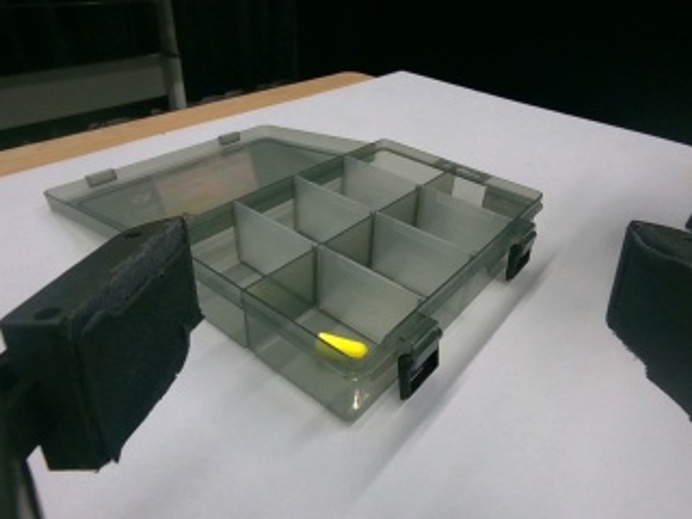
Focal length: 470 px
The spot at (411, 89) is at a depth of 0.621 meters.
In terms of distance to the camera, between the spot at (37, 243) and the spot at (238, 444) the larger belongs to the spot at (37, 243).
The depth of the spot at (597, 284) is 0.293 meters.
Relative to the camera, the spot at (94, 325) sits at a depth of 0.066 meters.
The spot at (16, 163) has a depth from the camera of 0.421 meters.
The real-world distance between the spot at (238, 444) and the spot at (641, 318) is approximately 0.160 meters.
